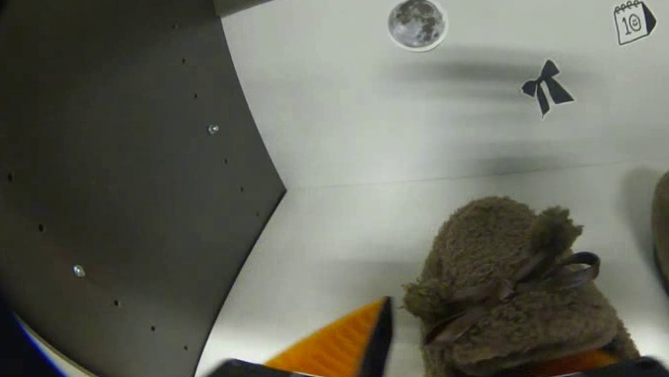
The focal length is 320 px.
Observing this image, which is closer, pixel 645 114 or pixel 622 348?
pixel 622 348

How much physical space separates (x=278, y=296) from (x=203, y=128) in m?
0.148

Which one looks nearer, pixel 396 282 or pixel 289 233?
pixel 396 282

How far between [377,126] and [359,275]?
0.444ft

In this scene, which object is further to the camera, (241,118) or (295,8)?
(241,118)

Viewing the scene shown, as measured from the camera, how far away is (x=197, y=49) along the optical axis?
20.8 cm

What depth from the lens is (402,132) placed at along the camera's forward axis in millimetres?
256

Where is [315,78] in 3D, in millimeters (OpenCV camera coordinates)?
(-20, -97, 243)

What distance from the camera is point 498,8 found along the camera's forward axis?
166 mm

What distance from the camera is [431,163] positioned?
10.59 inches

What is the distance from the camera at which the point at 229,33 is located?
0.232m

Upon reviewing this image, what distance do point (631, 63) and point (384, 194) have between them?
0.853 feet

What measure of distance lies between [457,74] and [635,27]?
161 mm

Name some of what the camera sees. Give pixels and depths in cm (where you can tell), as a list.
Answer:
- pale shelf (332, 230): 27.1 cm
- shoe cabinet (113, 131)

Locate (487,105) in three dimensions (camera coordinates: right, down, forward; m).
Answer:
(0.117, -0.075, 0.218)

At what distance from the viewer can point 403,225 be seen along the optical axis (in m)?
0.249

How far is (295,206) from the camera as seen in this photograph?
31.3 centimetres

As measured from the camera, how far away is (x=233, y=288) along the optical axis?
0.808ft
